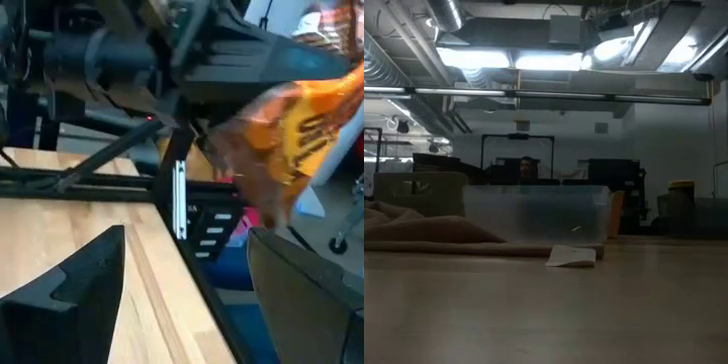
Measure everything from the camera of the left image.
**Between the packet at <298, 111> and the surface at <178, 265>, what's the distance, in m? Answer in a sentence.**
Measured in 3D, the distance from the packet at <298, 111> to the surface at <178, 265> is 0.470 m.

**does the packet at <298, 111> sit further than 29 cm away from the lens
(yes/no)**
No.

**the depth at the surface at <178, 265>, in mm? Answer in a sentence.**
The surface at <178, 265> lies at roughly 574 mm from the camera.

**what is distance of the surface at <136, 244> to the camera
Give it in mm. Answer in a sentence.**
The depth of the surface at <136, 244> is 579 mm.

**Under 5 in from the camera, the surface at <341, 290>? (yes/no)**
Yes.

